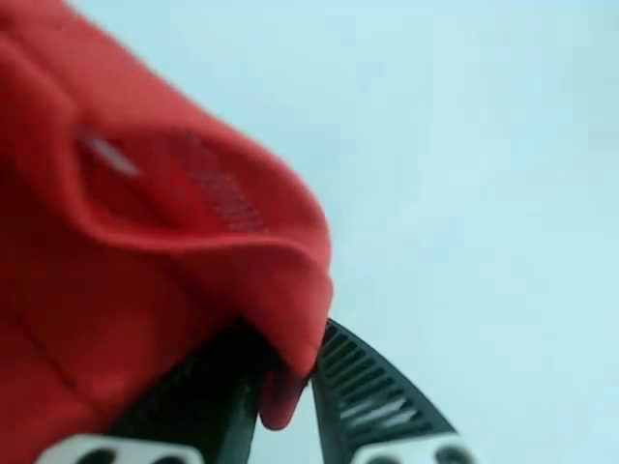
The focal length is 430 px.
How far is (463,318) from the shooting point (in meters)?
0.325

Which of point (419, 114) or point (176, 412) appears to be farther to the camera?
point (419, 114)

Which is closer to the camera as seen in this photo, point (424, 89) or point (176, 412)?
point (176, 412)

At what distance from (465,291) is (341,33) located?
19.9 cm

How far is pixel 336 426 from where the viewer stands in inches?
3.31

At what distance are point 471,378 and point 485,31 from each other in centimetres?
25.2

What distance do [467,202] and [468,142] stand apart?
4.2cm

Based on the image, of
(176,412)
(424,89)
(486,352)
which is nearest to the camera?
(176,412)

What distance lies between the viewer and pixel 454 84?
30.0 centimetres

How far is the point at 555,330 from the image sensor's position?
340mm

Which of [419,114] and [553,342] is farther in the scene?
[553,342]

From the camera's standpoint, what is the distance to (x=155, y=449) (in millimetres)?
71

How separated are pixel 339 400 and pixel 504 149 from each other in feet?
0.900

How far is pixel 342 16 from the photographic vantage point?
0.914 ft

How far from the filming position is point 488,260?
32.2 centimetres

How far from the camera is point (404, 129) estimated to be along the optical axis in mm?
292

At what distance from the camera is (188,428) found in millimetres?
80

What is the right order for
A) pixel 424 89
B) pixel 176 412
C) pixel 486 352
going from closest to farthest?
pixel 176 412 < pixel 424 89 < pixel 486 352

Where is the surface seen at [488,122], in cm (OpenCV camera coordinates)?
(12.0, -7.8, 31.0)

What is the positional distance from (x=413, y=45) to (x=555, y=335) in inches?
9.56

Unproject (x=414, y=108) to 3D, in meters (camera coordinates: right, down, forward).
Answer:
(0.064, -0.083, 0.293)

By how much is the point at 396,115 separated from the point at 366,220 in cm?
7.3

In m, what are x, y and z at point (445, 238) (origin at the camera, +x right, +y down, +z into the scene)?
(0.090, 0.004, 0.311)
